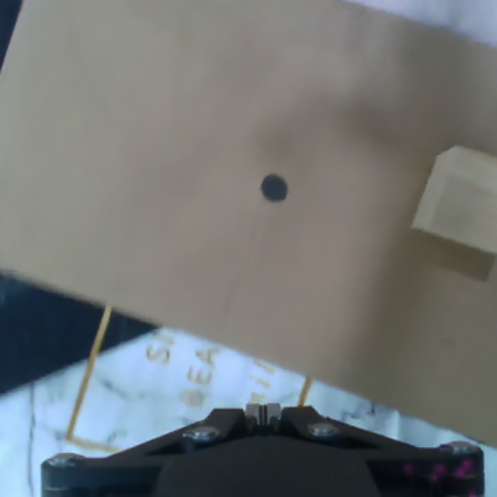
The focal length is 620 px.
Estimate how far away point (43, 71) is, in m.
0.484
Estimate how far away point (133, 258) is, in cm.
48.9
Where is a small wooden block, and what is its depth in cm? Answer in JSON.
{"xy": [481, 192], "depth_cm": 42.0}
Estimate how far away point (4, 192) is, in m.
0.489
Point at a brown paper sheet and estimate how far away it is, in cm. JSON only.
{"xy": [170, 98], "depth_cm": 48.2}
